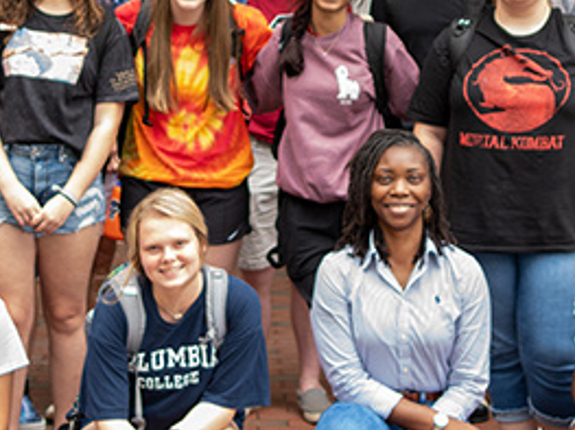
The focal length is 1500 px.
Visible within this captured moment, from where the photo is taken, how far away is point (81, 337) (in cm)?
508

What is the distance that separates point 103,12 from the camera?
492 centimetres

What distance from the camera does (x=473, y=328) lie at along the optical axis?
4.29 metres

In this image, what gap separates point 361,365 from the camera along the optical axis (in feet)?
14.1

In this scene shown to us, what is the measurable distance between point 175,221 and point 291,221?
1276mm

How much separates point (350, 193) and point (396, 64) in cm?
97

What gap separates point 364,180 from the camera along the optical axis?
14.2ft

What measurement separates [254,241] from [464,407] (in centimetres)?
160

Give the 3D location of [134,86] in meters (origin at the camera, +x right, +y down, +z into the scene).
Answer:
(-0.50, -0.42, 4.88)

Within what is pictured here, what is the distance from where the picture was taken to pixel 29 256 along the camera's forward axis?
4854 mm

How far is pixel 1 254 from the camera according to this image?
4801 millimetres

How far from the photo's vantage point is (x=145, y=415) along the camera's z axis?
422 centimetres

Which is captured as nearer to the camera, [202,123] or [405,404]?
[405,404]

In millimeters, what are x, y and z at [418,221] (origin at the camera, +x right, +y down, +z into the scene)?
(376, 18, 4311)

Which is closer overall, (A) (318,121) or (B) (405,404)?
(B) (405,404)

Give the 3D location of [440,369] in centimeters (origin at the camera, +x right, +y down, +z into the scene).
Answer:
(44, 44, 430)

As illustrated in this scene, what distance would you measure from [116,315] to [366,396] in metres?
0.73

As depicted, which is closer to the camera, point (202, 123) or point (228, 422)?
point (228, 422)

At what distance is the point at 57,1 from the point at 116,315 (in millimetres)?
1266

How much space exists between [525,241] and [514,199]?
0.44 ft

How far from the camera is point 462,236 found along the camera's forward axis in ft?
15.4
